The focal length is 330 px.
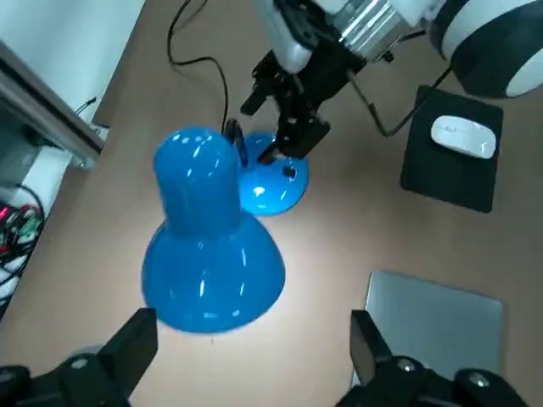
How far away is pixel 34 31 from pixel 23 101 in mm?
340

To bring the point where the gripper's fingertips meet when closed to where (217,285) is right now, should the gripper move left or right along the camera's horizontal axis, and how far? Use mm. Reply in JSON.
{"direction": "left", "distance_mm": 28}

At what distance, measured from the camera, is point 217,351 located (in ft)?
1.554

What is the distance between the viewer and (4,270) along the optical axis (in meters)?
0.485

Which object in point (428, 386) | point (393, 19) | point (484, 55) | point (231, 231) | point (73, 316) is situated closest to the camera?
point (428, 386)

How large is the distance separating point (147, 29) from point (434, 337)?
70.6cm

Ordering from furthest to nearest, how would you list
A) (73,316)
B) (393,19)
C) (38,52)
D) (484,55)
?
(38,52) > (73,316) > (393,19) > (484,55)

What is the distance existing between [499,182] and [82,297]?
0.693 meters

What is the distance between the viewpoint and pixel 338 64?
0.316 metres

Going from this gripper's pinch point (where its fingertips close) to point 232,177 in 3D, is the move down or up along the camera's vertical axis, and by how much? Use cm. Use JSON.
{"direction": "up", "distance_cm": 7.0}

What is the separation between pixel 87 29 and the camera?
0.591m

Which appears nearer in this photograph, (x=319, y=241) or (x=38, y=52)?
(x=319, y=241)

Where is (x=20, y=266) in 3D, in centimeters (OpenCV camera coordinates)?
(-37.8, 8.8, 48.9)

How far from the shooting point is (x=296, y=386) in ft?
1.538

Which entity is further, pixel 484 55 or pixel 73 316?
pixel 73 316

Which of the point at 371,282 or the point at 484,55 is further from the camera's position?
the point at 371,282

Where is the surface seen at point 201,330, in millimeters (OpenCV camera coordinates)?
(-47, 81, 217)

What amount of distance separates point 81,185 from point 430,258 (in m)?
0.565

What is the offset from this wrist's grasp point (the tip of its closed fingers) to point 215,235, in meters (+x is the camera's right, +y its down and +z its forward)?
(-0.030, -0.033, 0.059)

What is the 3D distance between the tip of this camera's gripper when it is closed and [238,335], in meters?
0.354

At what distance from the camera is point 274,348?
0.479 meters

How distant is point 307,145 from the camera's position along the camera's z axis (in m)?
0.394

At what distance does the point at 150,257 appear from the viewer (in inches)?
9.21

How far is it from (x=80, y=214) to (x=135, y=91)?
22.6 centimetres

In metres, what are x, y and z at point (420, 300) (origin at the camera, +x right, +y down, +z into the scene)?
(0.224, 0.141, 0.498)

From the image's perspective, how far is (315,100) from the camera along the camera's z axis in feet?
1.151

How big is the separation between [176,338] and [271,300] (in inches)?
12.01
